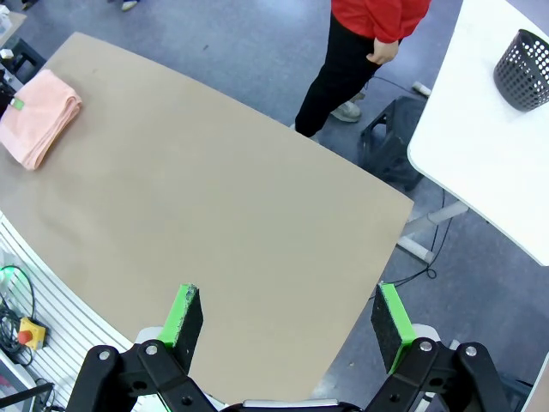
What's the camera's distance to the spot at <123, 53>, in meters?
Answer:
Depth: 0.760 m.
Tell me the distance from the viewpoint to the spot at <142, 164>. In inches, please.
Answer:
Its depth is about 26.9 in.
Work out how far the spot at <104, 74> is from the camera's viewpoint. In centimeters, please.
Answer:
74.3 cm from the camera.
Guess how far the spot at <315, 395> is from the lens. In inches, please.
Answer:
The spot at <315, 395> sits about 56.1 in away.
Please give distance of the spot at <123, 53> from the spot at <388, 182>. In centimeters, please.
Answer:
Roughly 140.1 cm in a straight line.
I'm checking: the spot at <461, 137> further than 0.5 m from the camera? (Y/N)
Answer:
Y.
